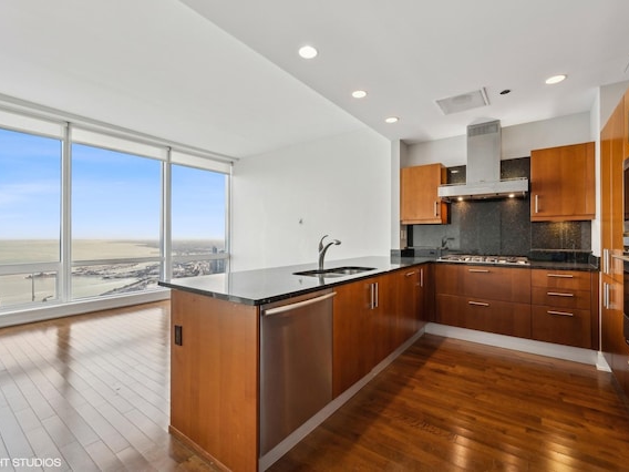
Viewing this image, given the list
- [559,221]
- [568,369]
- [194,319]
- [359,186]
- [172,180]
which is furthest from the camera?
[172,180]

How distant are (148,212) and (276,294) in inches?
195

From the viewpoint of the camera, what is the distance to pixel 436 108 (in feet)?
9.86

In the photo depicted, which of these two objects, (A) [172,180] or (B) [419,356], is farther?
(A) [172,180]

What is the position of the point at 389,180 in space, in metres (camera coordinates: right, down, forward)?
(1.11, -0.82, 4.27)

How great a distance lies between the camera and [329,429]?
1.82m

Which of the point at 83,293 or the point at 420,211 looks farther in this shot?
the point at 83,293

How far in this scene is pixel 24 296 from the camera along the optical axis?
4.21 metres

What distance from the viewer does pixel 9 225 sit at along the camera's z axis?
4.08 metres

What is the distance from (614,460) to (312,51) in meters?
3.01

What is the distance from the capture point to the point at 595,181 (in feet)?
9.09

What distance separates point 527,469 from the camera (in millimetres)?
1448

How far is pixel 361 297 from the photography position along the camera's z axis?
7.08 feet

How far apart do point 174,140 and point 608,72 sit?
19.4ft

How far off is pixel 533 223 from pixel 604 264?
3.78 ft

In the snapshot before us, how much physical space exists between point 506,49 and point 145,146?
551 cm

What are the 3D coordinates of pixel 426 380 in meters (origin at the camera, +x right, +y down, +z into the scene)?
(0.94, 1.20, 2.40)

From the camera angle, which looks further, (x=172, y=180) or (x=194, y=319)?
(x=172, y=180)

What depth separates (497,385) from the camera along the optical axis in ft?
7.58

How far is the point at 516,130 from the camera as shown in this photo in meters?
3.47

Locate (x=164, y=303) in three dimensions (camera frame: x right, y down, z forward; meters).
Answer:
(-2.73, 1.22, 5.45)

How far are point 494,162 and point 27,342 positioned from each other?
5.69m

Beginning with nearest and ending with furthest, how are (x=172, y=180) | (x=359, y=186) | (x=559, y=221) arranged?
(x=559, y=221) → (x=359, y=186) → (x=172, y=180)
